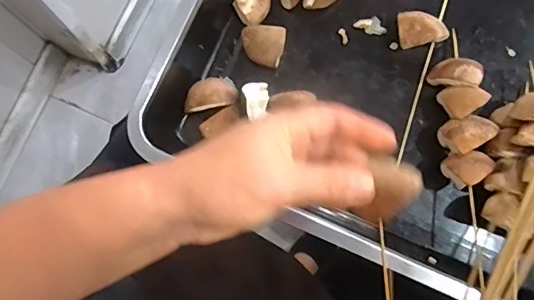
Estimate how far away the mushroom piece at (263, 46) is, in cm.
46.8
